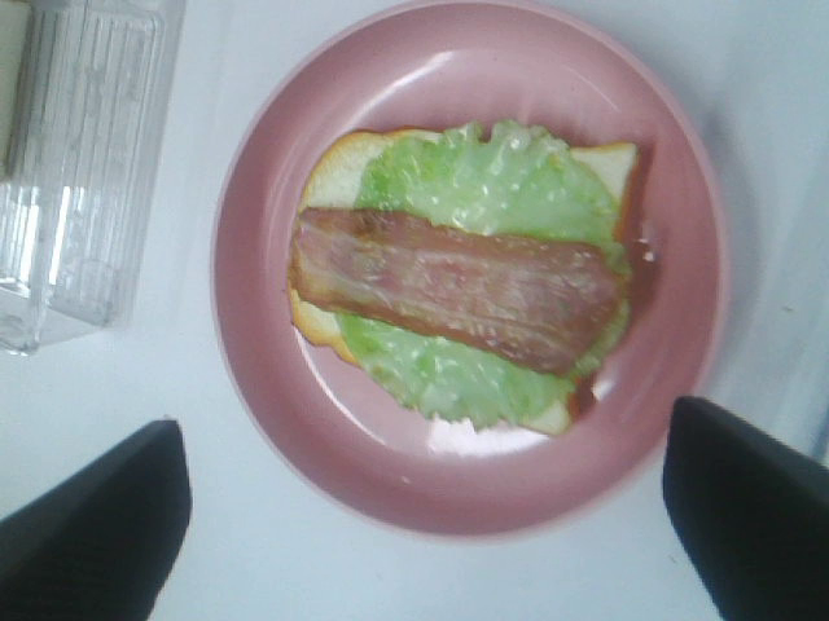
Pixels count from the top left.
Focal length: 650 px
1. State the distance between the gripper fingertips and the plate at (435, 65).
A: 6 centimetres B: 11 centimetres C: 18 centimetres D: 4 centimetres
C
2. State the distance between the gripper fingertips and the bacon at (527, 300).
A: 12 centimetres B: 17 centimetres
A
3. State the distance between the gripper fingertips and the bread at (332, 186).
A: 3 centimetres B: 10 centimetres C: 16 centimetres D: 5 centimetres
C
